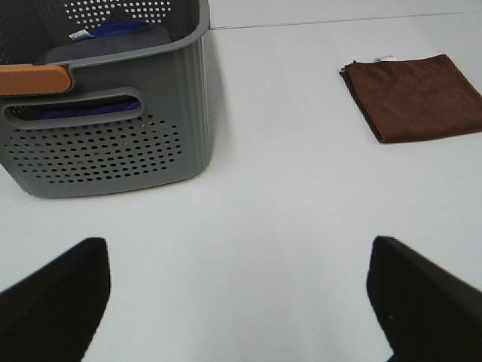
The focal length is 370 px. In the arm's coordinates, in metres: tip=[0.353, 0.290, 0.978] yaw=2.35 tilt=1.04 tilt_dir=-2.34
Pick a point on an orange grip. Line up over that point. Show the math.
Orange grip: pixel (34, 79)
Where the gripper would land: below the picture
Error right in the picture ≈ -0.157 m
Error up in the picture ≈ 0.178 m
Picture right, in the arm's axes = (cos(yaw), sin(yaw)) = (cos(2.35), sin(2.35)) = (-0.703, 0.711)
Picture up, in the arm's axes = (-sin(yaw), cos(yaw)) = (-0.711, -0.703)
Move = error right · picture right + error up · picture up = -0.157 · (-0.703, 0.711) + 0.178 · (-0.711, -0.703) = (-0.016, -0.237) m
Target = tip + move = (0.353, 0.290) + (-0.016, -0.237) = (0.337, 0.053) m
Length of the move = √((-0.016)² + (-0.237)²) = 0.238 m
Lined up before moving (within 0.02 m)? 0.238 ≥ 0.02, so no
